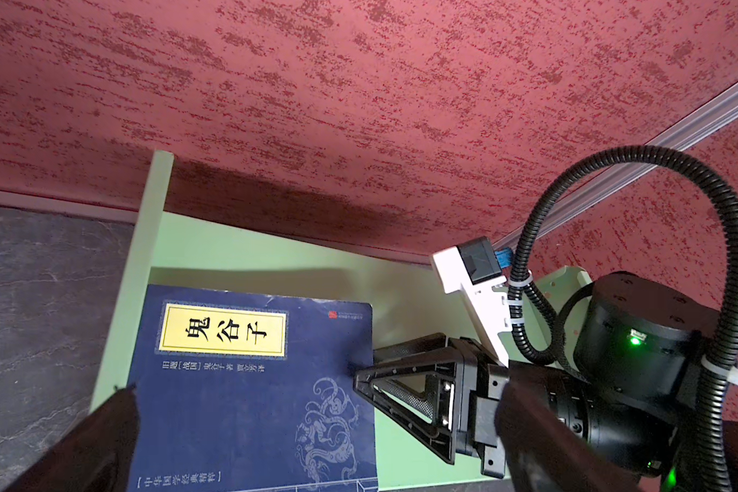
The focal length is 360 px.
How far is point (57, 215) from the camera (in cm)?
54.2
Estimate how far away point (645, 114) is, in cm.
60.4
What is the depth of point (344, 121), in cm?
51.7
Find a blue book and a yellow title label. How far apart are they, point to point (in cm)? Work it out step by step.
Blue book: at (255, 419), depth ~ 25.6 cm
Yellow title label: at (201, 329), depth ~ 26.7 cm
Offset across the image ~ 6.9 cm
Depth offset = 26.7 - 25.6 = 1.1 cm
Distance = sqrt(offset across the image**2 + depth offset**2) = sqrt(6.9**2 + 1.1**2) = 7.0 cm
